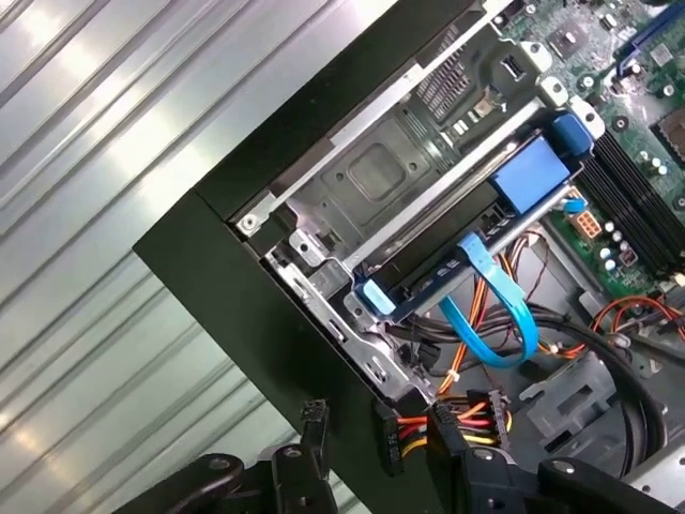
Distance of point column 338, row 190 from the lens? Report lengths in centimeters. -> 33.0 cm.
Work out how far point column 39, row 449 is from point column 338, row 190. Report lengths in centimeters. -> 33.4 cm.
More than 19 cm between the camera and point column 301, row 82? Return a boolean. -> True
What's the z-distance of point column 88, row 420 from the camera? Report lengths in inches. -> 13.9 in.
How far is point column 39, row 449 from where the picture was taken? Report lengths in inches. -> 14.0 in.
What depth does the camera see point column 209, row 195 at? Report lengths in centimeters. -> 16.2 cm.
